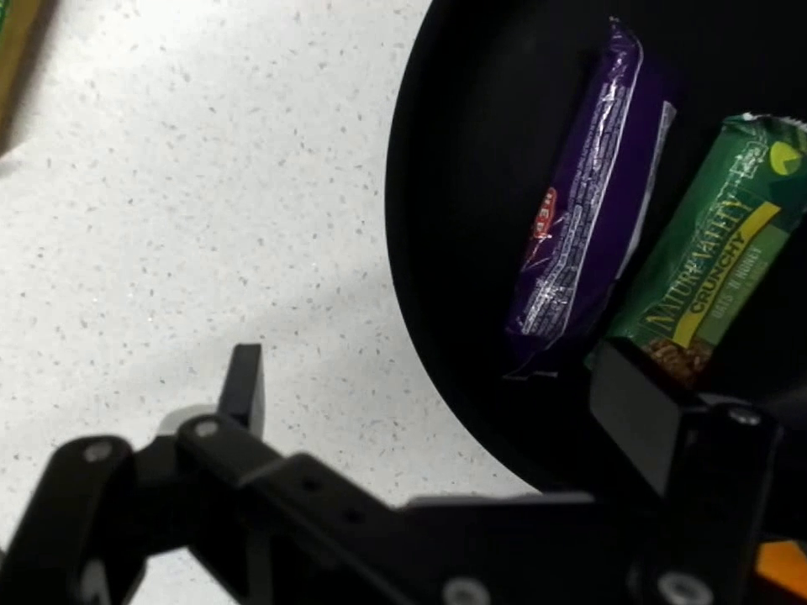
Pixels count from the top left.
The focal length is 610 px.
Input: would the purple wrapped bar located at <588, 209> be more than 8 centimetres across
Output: no
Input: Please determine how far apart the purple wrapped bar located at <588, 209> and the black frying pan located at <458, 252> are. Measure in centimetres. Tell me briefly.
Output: About 5.5 centimetres.
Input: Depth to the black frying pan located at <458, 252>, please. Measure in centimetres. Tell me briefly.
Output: 27.1 centimetres.
